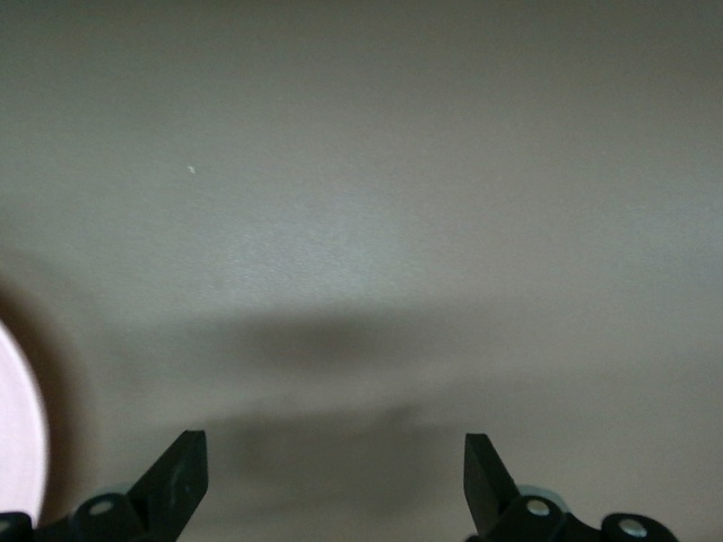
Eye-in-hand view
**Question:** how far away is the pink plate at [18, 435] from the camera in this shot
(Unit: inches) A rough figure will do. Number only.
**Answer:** 7

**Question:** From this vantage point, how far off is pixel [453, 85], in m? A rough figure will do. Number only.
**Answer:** 0.24

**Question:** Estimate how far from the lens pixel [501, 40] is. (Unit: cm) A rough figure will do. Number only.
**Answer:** 24

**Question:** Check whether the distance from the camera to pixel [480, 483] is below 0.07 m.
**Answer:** No.

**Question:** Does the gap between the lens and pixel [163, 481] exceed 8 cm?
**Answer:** Yes.

